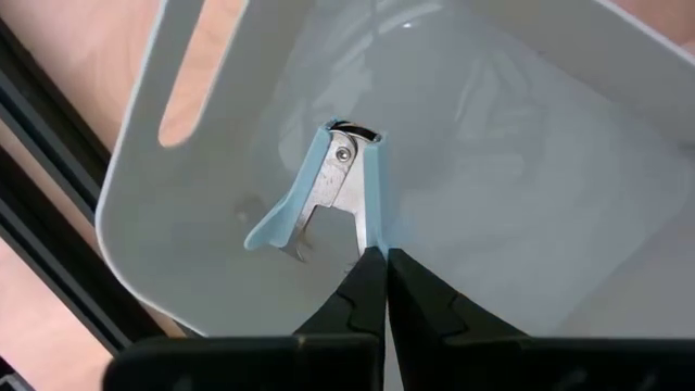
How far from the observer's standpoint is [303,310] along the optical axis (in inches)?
7.67

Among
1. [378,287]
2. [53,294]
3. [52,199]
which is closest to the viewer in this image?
[378,287]

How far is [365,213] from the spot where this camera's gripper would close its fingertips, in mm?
16

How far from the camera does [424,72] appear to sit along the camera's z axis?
5.90 inches

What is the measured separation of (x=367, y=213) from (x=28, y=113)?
18.7cm

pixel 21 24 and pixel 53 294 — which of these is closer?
pixel 21 24

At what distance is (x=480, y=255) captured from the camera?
17.6cm

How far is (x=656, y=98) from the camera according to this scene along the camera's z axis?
134 mm

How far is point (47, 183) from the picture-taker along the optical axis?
205 mm

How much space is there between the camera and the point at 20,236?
0.708 feet

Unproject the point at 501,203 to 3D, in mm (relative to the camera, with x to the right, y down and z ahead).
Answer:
(71, 2, 165)

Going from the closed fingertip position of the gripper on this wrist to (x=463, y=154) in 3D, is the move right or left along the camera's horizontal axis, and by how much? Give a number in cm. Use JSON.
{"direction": "right", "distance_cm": 4.1}

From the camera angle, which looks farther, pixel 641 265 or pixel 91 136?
pixel 91 136

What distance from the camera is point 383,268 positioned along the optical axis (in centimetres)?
8.9

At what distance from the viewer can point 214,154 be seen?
177 millimetres

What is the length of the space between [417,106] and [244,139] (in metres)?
0.085

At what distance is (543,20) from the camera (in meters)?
0.133

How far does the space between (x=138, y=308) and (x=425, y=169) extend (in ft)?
0.683

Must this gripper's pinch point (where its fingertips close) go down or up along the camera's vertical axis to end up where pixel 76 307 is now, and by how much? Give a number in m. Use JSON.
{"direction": "down", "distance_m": 0.053}

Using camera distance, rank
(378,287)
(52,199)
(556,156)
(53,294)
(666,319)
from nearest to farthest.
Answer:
(378,287) → (556,156) → (666,319) → (52,199) → (53,294)

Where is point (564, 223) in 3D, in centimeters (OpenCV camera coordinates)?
(10.0, 1.1, 16.4)

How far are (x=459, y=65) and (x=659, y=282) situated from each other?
0.468 ft

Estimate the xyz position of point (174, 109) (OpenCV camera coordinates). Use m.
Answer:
(-0.089, -0.045, 0.176)

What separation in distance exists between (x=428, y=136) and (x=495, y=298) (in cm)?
9.3

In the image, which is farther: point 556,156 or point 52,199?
point 52,199

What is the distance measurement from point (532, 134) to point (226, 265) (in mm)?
166

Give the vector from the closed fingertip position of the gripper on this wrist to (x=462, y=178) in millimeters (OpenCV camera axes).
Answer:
(42, -29, 54)
